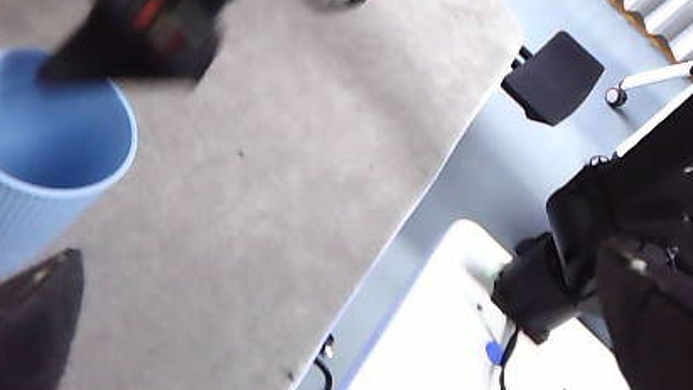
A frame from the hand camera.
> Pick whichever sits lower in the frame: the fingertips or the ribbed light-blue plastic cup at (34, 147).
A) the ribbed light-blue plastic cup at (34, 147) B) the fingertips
B) the fingertips
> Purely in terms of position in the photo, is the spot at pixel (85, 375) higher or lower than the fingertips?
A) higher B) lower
B) lower
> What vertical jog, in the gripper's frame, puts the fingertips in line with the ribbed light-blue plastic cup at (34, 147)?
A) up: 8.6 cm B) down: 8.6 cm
B) down: 8.6 cm
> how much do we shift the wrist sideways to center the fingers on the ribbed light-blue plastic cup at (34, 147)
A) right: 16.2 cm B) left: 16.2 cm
B) left: 16.2 cm
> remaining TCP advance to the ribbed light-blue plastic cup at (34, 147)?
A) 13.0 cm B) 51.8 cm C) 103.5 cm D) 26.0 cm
D) 26.0 cm
